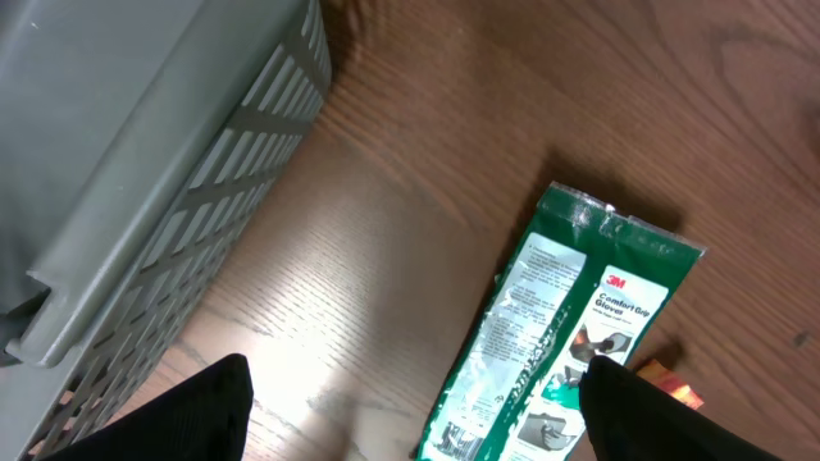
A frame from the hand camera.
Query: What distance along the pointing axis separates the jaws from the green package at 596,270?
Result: 8.8 in
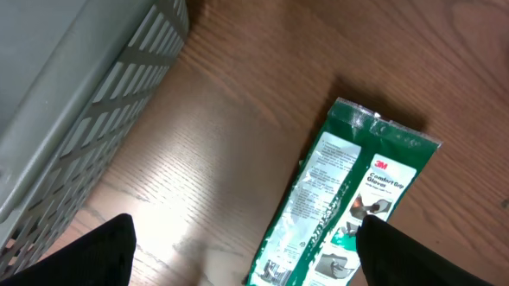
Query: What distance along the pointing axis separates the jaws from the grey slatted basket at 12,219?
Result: 1.9 in
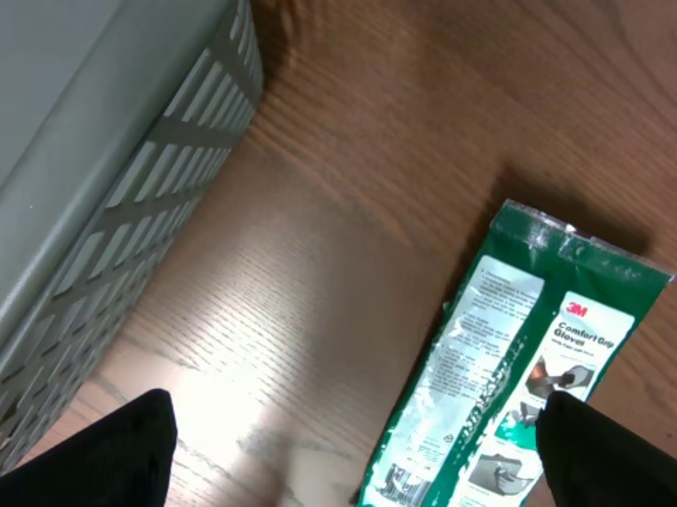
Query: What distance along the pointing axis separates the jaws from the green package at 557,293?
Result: 8.8 in
